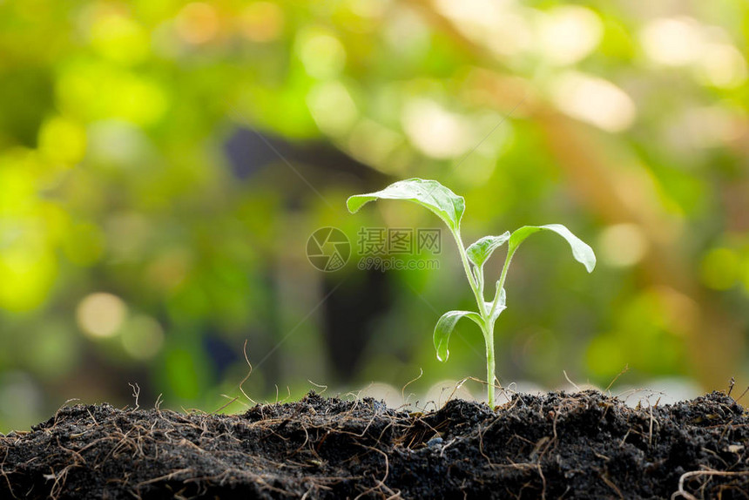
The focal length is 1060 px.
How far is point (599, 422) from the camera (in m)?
0.377
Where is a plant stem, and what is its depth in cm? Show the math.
Location: (489, 361)
Edge pixels: (489, 321), (492, 409)
Apparent size = sqrt((492 - 489)**2 + (409 - 321)**2) = 88 px
True size ~ 3.4 cm
Distance = focal length * true size / apparent size = 1060 * 3.4 / 88 = 41.0 cm
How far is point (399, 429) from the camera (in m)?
0.393
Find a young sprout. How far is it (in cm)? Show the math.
Location: (471, 259)
Edge pixels: (408, 179), (494, 405)
Apparent size = sqrt((494 - 408)**2 + (405 - 179)**2) = 242 px
True size ~ 9.3 cm
Distance = focal length * true size / apparent size = 1060 * 9.3 / 242 = 40.7 cm
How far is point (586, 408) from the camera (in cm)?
37.9
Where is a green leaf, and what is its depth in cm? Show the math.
Location: (419, 196)
Edge pixels: (349, 197), (464, 204)
Apparent size = sqrt((464 - 349)**2 + (204 - 197)**2) = 115 px
True size ~ 4.4 cm
Distance = focal length * true size / apparent size = 1060 * 4.4 / 115 = 40.6 cm
